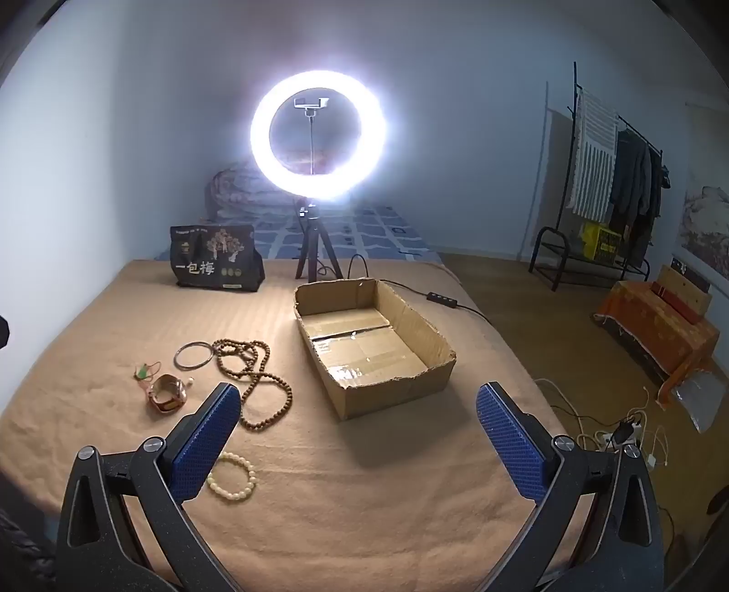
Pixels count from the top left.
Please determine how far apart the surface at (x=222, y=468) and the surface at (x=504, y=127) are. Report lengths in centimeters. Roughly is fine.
223 cm.
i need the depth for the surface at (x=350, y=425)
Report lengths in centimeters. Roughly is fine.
32 cm.
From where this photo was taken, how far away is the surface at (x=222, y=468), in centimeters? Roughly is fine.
24 cm.
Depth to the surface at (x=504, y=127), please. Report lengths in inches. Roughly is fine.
59 in.
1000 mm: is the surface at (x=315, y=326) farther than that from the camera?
No.
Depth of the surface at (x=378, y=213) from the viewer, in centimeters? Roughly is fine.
148 cm.
